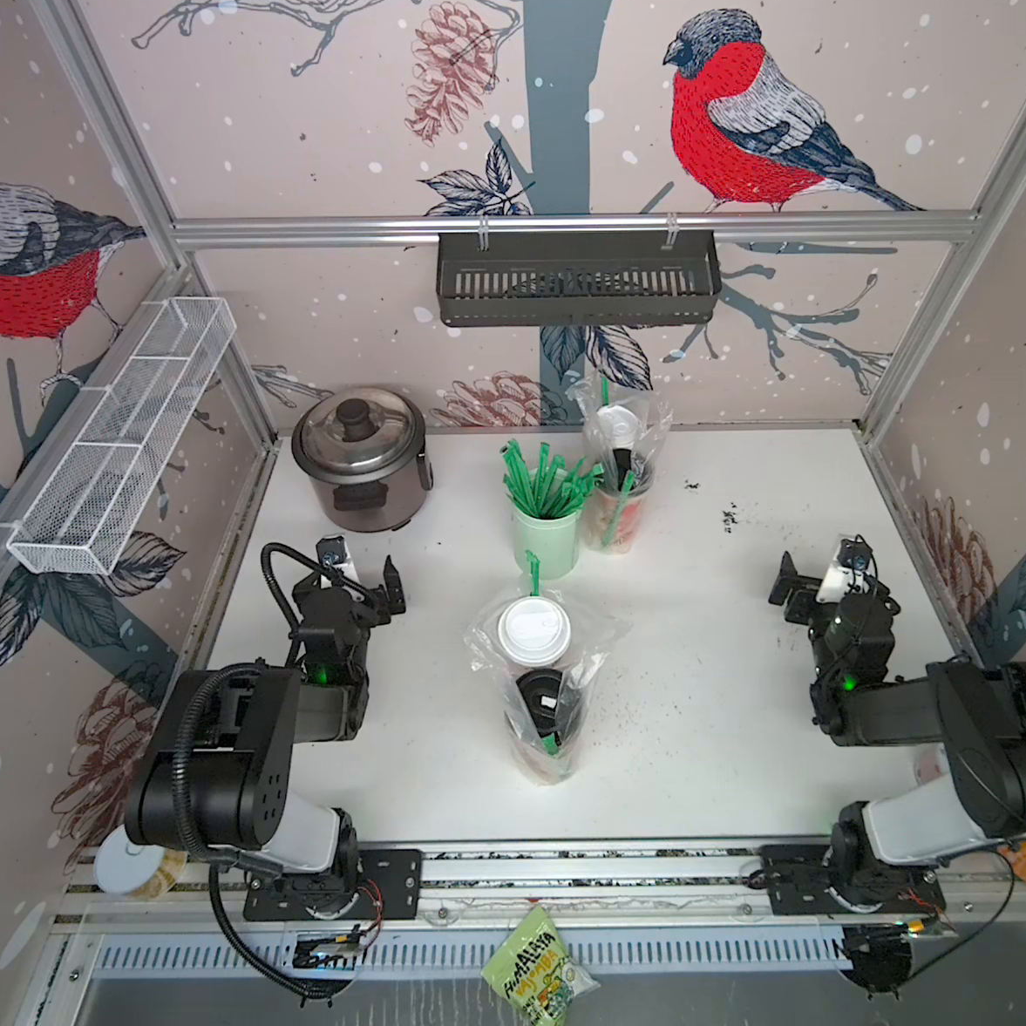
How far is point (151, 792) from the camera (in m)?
0.443
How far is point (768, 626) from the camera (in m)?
0.962
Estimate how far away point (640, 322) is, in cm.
111.2
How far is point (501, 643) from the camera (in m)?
0.765
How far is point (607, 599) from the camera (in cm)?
100.6
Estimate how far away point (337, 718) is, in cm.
66.5
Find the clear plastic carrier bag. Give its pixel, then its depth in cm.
(625, 425), 99.2 cm
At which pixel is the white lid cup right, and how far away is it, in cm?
(621, 423), 99.6 cm
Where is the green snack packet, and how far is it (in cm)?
(532, 962), 69.5 cm
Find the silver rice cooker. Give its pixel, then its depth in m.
(366, 460), 0.938 m
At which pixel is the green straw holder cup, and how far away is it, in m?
(554, 540), 0.964 m
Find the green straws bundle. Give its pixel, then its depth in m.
(550, 489), 0.980 m
